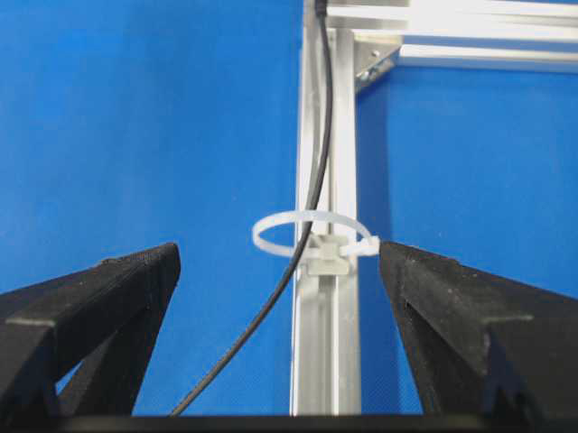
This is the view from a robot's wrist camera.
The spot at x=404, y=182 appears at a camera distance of 0.33 m.
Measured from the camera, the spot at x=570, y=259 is 0.31 m away.
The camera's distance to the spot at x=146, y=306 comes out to 0.14 m.
